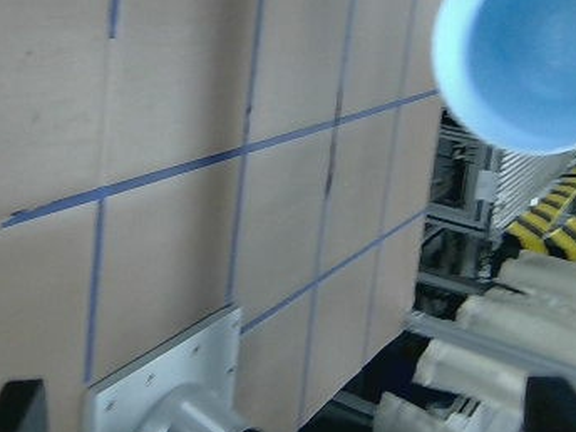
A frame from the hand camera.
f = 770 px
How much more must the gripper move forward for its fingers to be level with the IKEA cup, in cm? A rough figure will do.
20 cm from the fingertips.
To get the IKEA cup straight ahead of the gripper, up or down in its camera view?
Up.
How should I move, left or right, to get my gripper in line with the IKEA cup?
My answer: right.
